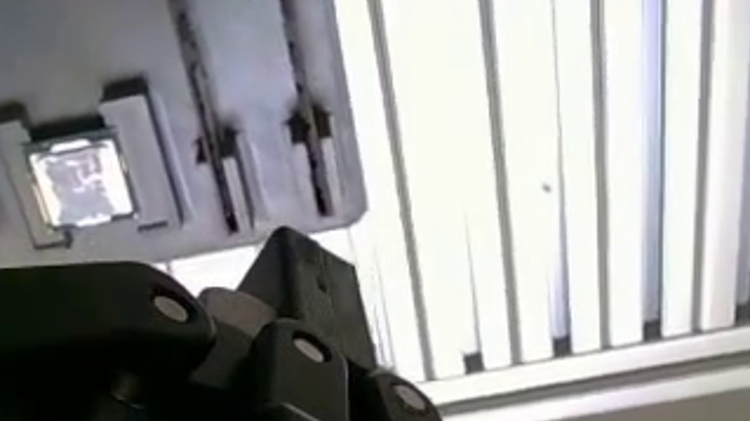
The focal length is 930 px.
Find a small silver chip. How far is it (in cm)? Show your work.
Location: (81, 172)
Endpoints: (39, 193), (126, 171)
Size in pixels = sqrt((126 - 39)**2 + (193 - 171)**2) = 90 px
Physical size ~ 3.5 cm
Distance from the camera = focal length * physical size / size in pixels = 930 * 3.5 / 90 = 36.2 cm
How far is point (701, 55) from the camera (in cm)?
34.4
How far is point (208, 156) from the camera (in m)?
0.352
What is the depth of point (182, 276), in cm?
38.9
